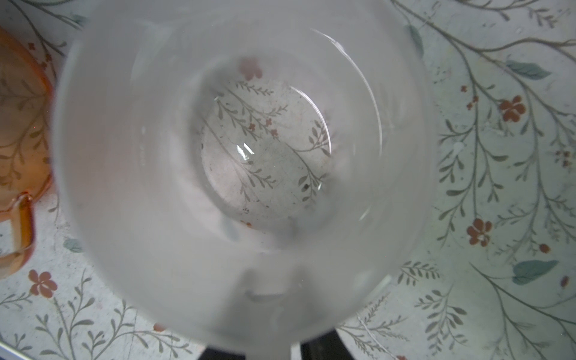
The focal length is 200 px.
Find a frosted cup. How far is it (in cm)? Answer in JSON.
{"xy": [244, 135], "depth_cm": 12.2}
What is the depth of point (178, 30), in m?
0.112
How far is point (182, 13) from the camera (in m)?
0.112
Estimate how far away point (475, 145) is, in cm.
12.7
